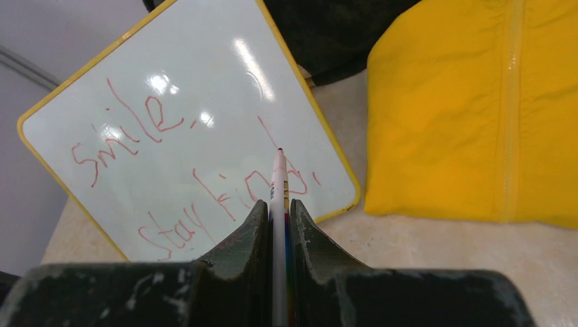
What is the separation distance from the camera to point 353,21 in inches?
14.77

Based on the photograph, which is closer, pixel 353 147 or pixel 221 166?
pixel 221 166

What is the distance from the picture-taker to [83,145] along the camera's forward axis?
36.9 cm

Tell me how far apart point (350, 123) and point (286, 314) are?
1.194ft

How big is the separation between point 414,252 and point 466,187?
88mm

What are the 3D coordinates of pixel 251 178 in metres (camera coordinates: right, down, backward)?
(-0.043, 0.017, -0.343)

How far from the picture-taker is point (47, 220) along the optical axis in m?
0.751

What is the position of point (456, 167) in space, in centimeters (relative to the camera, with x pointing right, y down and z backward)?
(16.2, 0.4, -28.5)

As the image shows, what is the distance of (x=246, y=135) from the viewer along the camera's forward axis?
32.4 centimetres

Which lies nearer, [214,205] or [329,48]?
[214,205]

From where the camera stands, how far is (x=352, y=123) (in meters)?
0.427

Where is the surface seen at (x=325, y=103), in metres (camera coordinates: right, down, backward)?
(0.058, -0.093, -0.468)

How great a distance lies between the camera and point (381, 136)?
0.345 metres

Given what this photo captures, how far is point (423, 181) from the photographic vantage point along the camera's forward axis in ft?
0.983

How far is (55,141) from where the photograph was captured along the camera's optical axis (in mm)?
372

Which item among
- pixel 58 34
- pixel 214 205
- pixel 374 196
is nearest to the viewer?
pixel 374 196

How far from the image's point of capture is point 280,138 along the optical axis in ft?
1.042

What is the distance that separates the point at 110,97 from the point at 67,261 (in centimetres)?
48.7

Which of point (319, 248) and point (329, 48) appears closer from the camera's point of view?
point (319, 248)

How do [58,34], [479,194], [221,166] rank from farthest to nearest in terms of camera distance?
[58,34]
[221,166]
[479,194]

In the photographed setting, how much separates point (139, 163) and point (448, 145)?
35.1 cm

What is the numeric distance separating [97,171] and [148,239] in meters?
0.113

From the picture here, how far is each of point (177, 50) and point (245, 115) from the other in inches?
3.69
